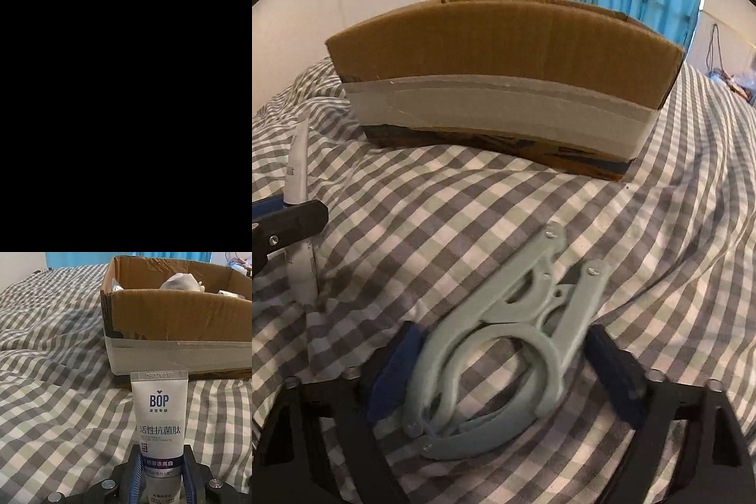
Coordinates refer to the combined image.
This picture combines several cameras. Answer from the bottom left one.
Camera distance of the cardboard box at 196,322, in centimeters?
It's 12.9 cm away.
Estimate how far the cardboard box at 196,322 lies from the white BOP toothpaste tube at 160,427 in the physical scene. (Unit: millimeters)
That's roughly 90 mm.
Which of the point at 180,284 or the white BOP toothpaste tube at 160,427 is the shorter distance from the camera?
The white BOP toothpaste tube at 160,427 is nearer.
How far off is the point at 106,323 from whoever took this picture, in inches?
Its depth is about 5.2 in.
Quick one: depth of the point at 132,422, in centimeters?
Roughly 15.6 cm.
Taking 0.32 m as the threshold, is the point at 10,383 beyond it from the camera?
Nope.
